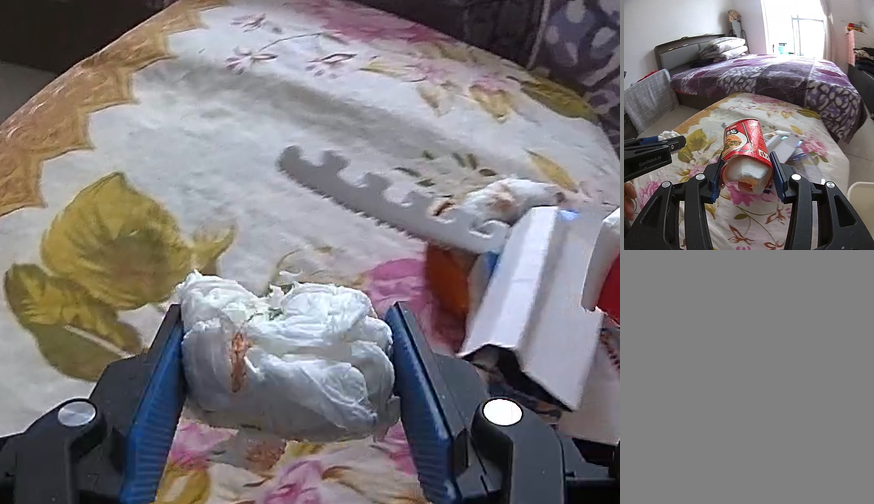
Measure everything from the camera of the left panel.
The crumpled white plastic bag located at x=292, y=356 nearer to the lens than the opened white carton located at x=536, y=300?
Yes
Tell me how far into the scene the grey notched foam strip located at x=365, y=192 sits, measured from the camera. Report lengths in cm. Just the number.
29.0
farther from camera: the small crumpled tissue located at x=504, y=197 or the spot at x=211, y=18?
spot at x=211, y=18
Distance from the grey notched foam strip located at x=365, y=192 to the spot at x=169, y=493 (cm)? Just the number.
19.6
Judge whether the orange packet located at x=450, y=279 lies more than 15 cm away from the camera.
Yes
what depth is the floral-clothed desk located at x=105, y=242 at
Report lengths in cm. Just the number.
29.4
